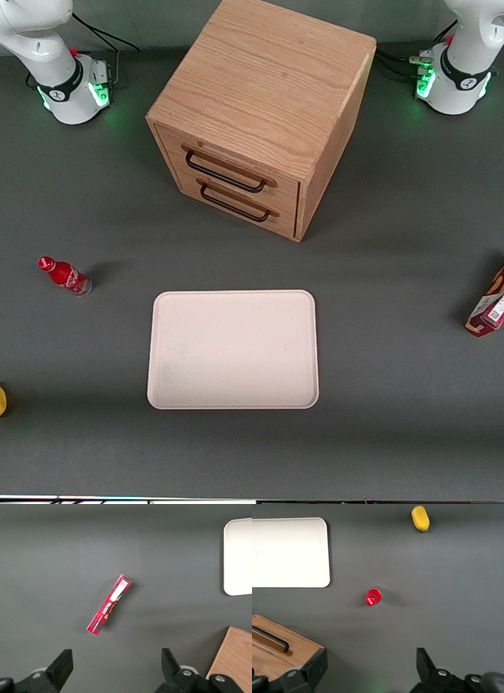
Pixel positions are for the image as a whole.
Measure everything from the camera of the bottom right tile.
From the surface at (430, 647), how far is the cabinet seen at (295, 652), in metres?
Somewhere around 0.545 m.
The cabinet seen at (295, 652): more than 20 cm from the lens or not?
Yep
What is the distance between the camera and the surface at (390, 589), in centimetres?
Looks like 61.4 cm.
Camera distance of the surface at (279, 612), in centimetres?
Depth: 66.4 cm.
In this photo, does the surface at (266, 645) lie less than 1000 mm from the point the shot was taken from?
Yep
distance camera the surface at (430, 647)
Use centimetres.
The depth is 65.0 cm.
